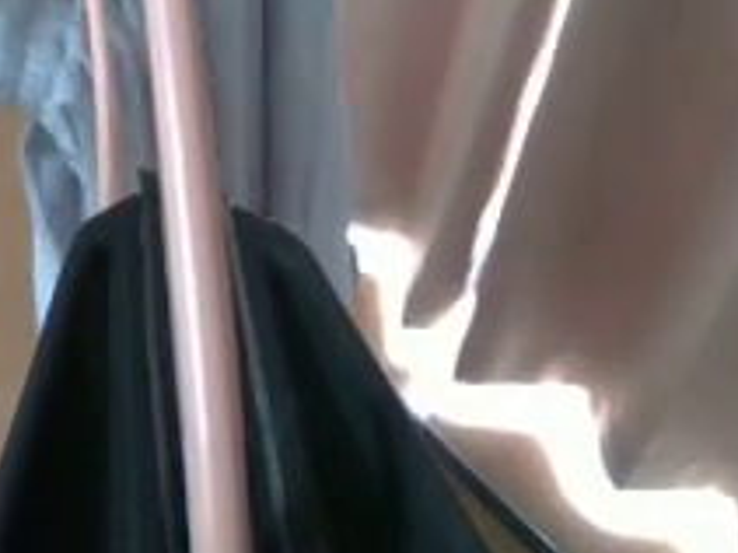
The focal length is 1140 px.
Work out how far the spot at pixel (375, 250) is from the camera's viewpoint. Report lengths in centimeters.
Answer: Maybe 130.2 cm.
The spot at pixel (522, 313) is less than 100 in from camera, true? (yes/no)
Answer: yes
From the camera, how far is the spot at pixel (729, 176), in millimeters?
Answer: 946 mm or so.
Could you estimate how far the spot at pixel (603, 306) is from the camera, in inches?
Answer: 44.7 in from the camera.
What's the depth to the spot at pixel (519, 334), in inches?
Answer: Depth: 49.1 in.
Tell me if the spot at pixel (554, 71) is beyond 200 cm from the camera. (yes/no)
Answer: no
